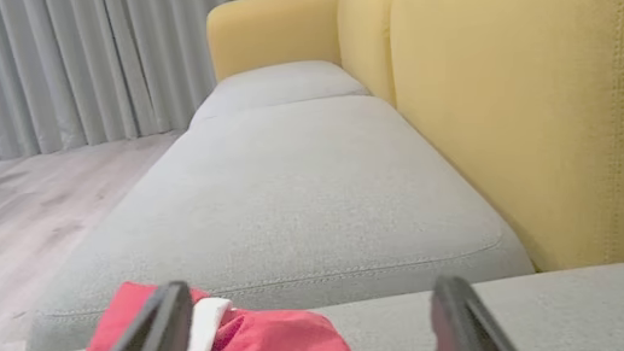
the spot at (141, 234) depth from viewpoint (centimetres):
72
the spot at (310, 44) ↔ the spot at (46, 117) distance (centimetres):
184
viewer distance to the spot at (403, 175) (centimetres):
80
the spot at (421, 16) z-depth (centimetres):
121
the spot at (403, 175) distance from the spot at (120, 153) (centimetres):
271
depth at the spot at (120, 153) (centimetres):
324
